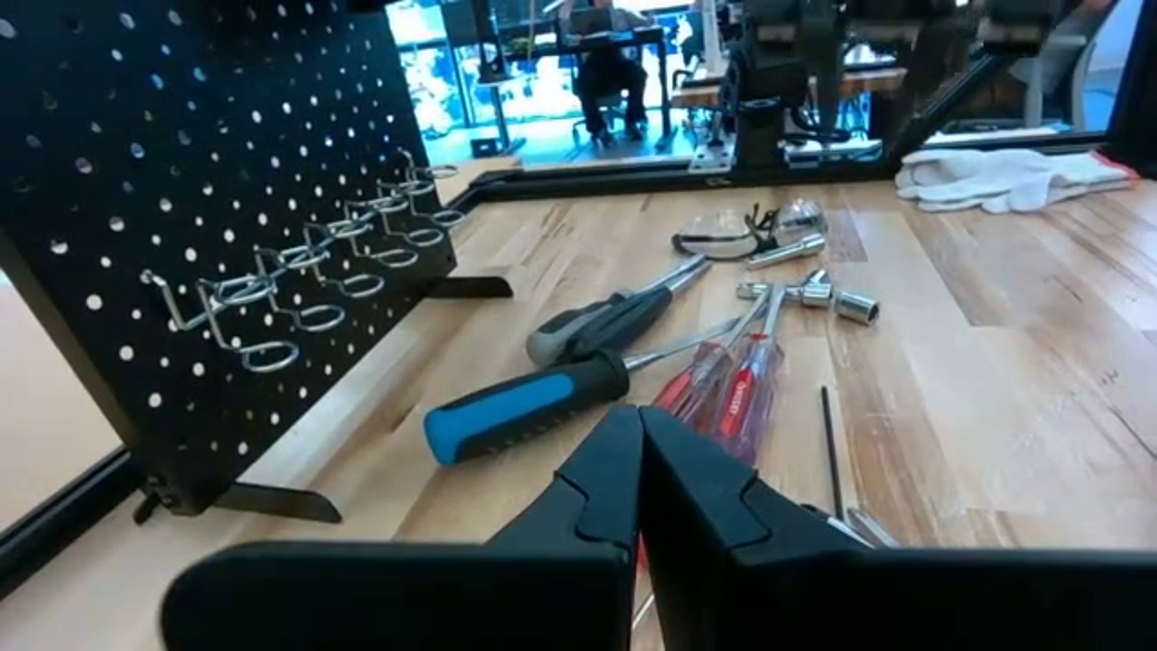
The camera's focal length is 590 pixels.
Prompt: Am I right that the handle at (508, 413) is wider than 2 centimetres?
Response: yes

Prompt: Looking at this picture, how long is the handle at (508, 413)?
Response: approximately 12.7 centimetres

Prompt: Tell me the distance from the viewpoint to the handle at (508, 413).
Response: approximately 33.0 centimetres

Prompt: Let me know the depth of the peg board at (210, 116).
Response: approximately 30.0 centimetres

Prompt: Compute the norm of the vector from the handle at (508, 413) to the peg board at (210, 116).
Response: approximately 22.0 centimetres

